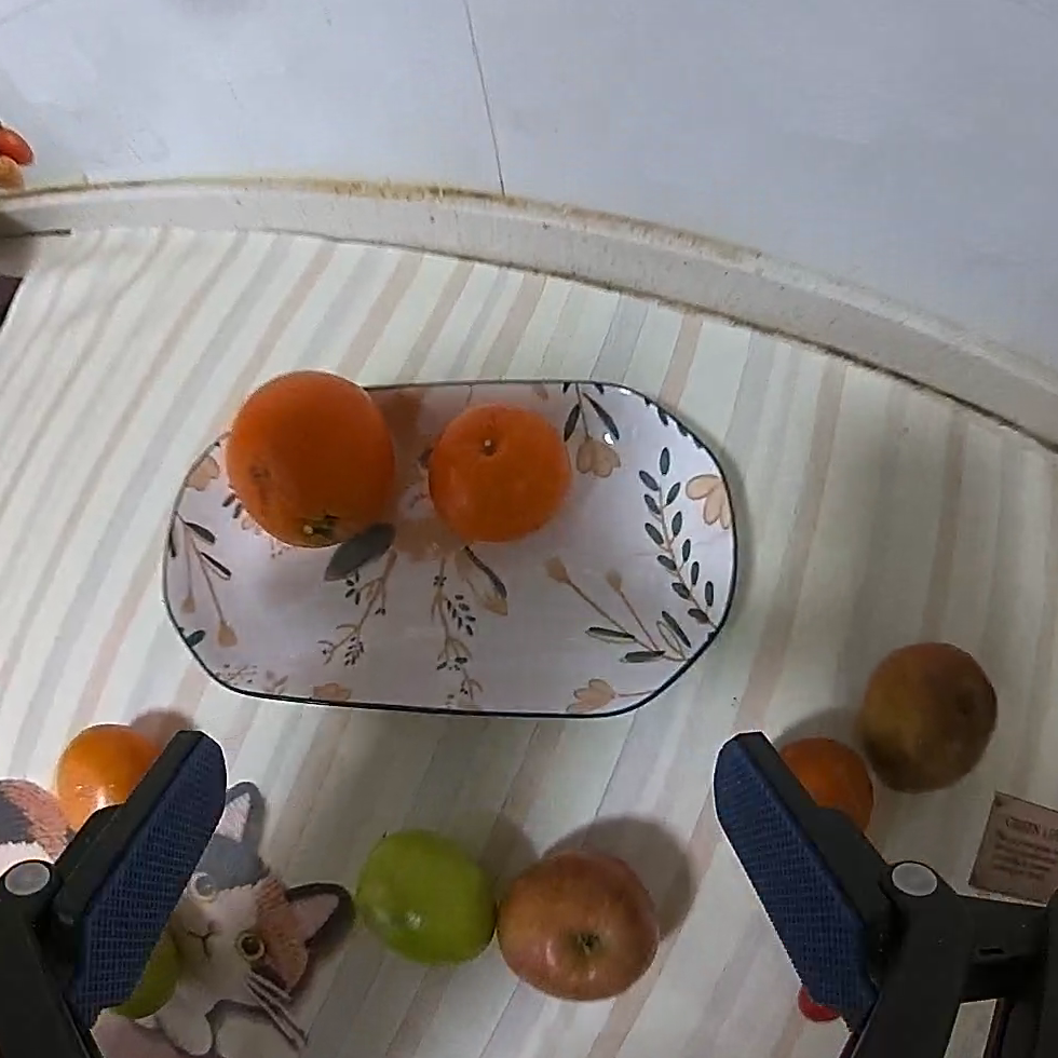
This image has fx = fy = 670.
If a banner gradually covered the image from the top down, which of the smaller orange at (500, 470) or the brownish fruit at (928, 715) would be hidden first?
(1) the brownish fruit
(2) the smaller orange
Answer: (2)
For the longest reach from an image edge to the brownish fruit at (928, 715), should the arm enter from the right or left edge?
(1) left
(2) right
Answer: (1)
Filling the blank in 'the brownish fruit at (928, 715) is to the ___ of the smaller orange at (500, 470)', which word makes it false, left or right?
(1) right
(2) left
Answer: (2)
